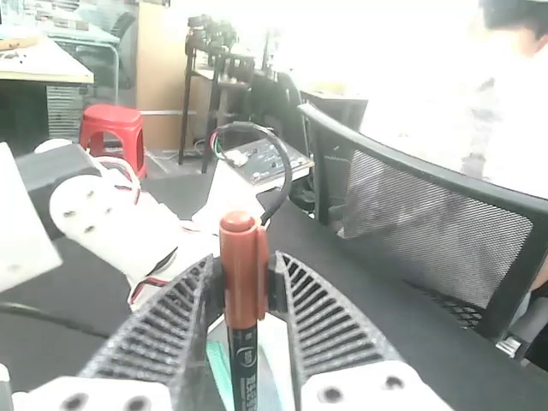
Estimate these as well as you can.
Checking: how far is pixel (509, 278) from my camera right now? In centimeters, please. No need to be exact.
Estimated at 52 centimeters.
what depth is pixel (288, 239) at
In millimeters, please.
Looks like 557 millimeters.
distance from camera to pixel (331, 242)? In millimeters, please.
I'd estimate 575 millimeters.
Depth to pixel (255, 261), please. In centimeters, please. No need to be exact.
Close to 12 centimeters.
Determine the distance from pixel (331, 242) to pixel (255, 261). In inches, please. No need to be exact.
Approximately 18 inches.
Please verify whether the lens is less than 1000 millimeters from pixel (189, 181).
yes
